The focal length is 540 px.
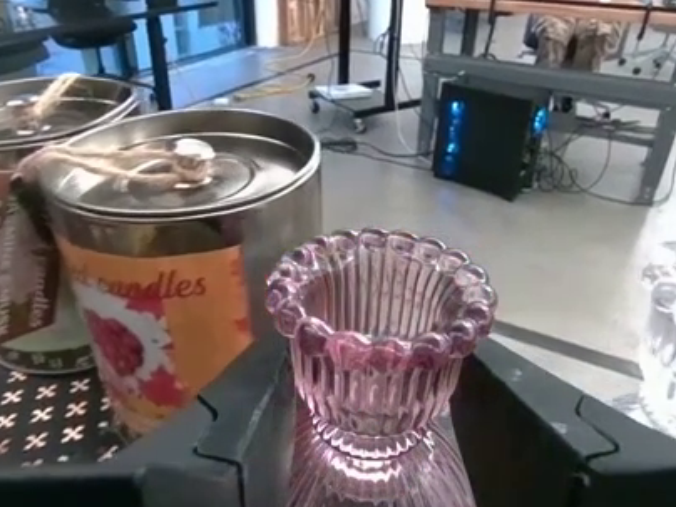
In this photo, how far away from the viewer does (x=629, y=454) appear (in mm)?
60

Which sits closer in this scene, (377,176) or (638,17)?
(638,17)

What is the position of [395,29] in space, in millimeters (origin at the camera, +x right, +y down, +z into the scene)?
(327, -1277, 3090)

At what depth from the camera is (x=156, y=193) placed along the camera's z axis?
132mm

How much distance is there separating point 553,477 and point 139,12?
2890 mm

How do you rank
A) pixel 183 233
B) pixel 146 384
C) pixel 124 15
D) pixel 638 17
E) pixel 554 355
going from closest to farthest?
pixel 183 233 < pixel 146 384 < pixel 554 355 < pixel 638 17 < pixel 124 15

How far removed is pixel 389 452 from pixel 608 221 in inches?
100.01

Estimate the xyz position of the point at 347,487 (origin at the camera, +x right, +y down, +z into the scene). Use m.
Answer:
(0.002, 0.046, 0.105)

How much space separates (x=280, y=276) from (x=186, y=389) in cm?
6.8

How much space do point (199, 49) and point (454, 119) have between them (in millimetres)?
2828

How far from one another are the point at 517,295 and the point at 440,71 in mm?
1279

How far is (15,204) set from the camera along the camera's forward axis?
0.467 feet

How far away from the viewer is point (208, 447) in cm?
6.0

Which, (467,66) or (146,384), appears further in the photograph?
(467,66)

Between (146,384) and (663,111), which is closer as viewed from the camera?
(146,384)

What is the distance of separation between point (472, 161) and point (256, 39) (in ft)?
10.162

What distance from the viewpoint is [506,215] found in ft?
7.894

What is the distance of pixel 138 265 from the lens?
125 mm

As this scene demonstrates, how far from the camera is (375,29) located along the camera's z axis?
4086 mm

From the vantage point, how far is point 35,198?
0.142m

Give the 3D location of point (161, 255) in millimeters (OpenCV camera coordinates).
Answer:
(-41, 0, 124)

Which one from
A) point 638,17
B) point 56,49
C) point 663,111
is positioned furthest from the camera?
point 56,49

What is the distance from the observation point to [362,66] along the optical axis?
3854 mm
